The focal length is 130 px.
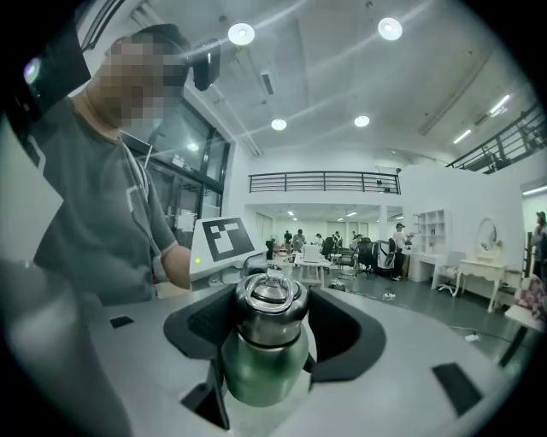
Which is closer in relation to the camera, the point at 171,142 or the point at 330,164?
the point at 171,142

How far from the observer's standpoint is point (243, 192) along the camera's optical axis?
16.977 ft

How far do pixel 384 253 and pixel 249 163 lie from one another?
20.352 ft

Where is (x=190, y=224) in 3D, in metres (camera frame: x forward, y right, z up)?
(3.486, -2.477, -0.049)

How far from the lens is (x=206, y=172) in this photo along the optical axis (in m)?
3.89

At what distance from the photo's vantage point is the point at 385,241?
3.31 metres

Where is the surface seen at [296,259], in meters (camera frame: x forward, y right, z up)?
(2.493, 0.457, -0.729)

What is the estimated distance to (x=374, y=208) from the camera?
4.46 m

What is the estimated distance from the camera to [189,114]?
287.2cm

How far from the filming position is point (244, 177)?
202.44 inches

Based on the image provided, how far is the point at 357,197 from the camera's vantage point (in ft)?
14.21

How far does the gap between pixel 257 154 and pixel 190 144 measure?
3.10 meters

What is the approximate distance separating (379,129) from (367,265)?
5.57 m

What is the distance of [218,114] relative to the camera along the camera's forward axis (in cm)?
334.3

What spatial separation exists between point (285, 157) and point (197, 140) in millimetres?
3588

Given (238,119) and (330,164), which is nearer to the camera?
(238,119)

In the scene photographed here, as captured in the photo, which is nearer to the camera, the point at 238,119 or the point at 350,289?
the point at 350,289

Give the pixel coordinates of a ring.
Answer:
(271,288)
